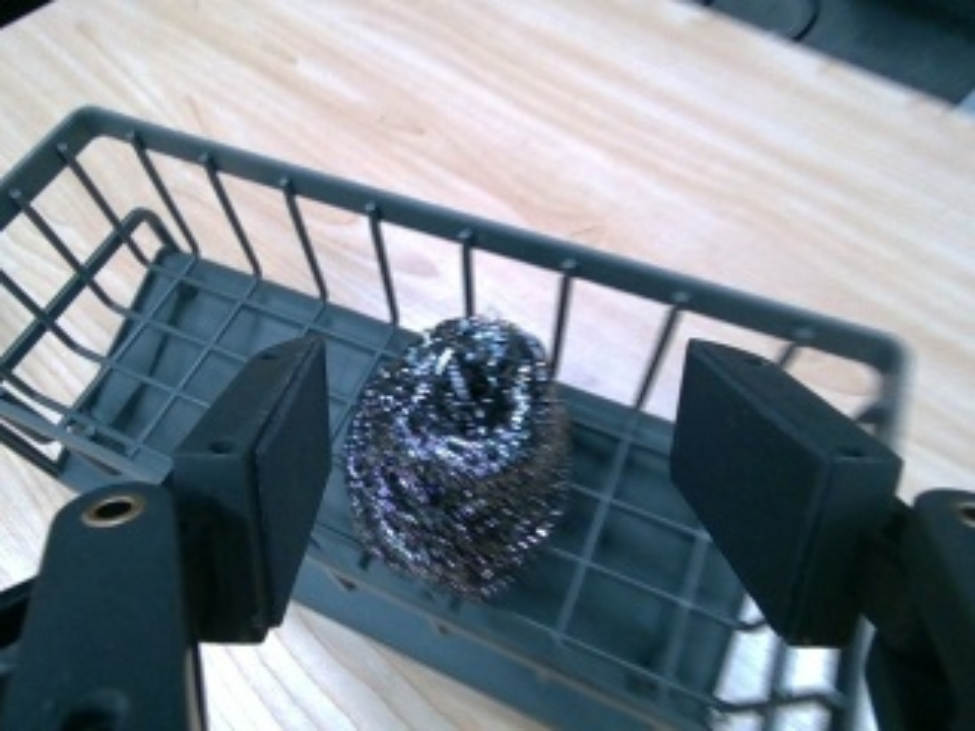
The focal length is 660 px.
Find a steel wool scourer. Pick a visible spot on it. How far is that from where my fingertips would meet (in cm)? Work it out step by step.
Where the fingertips would meet: at (502, 403), depth ≈ 11.2 cm
Steel wool scourer: at (461, 458), depth ≈ 13.5 cm
Forward = object depth − fingertip depth = 13.5 − 11.2 = 2.3 cm
Right of the fingertips ≈ -0.6 cm
Down from the fingertips ≈ 1.2 cm
Total distance = √(forward² + right² + down²) = √(2.3² + (-0.6)² + 1.2²) = 2.7 cm
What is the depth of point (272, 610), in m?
0.075
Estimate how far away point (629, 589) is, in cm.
18.6
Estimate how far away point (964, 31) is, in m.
1.353
